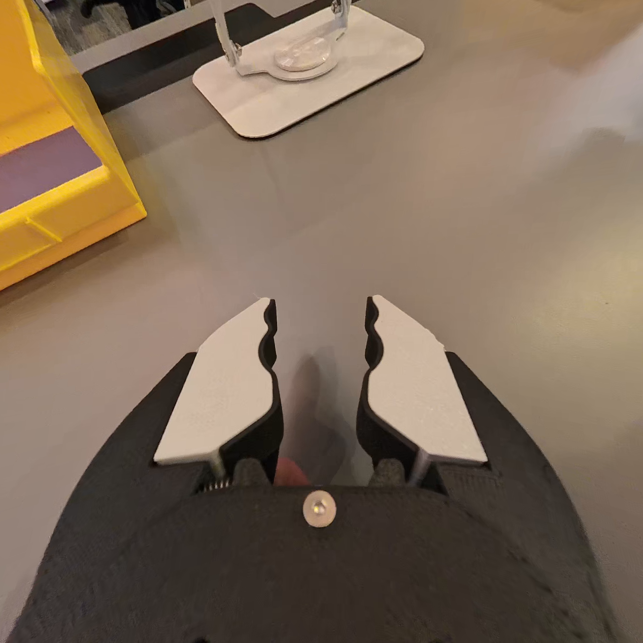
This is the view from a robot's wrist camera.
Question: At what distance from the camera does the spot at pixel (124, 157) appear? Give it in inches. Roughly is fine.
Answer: 11 inches.

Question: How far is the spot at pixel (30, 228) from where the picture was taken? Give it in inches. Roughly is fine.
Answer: 7 inches.

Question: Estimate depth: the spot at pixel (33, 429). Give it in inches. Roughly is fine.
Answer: 7 inches.

